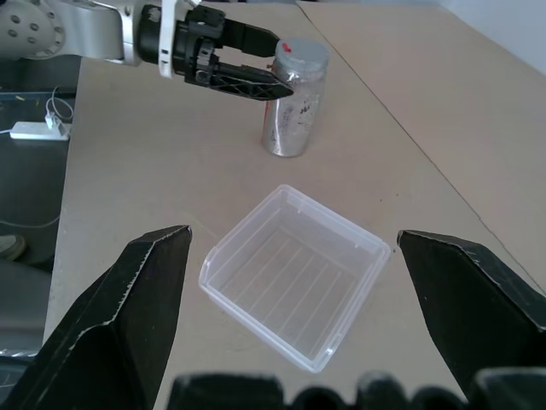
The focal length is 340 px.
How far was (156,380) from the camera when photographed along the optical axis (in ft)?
0.24

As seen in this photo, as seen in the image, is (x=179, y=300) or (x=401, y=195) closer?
(x=179, y=300)

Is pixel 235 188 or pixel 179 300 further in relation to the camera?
pixel 235 188

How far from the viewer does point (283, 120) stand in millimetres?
347

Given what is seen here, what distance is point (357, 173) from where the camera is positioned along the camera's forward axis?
39.2 centimetres

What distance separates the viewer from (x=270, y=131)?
14.51 inches

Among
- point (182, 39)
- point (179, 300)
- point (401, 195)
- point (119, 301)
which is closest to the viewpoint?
point (119, 301)

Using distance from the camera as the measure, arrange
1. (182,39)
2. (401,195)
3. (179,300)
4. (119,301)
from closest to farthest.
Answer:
1. (119,301)
2. (179,300)
3. (182,39)
4. (401,195)

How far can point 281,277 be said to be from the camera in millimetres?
294

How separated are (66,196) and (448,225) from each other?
1.270ft

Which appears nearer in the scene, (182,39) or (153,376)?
(153,376)

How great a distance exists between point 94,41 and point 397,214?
0.33 metres

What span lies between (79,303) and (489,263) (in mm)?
82

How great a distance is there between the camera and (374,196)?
14.64 inches

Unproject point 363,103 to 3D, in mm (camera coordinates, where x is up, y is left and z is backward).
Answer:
(149, -139, -491)

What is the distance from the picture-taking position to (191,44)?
0.28 metres

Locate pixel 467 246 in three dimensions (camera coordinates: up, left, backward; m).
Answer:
(-0.009, -0.045, -0.075)

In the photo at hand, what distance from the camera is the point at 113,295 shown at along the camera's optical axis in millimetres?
62

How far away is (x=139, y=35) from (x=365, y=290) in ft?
0.95

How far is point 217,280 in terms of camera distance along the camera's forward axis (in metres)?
0.27

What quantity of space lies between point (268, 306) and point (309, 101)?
198mm

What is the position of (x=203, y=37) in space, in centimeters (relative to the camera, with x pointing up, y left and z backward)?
(14.3, 5.5, -28.5)

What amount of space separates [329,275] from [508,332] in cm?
24.2
